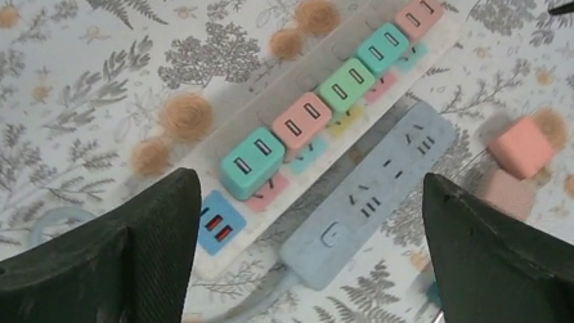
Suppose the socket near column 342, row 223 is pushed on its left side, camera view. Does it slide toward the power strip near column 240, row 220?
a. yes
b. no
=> b. no
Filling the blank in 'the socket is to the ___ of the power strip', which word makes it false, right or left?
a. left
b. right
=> a. left
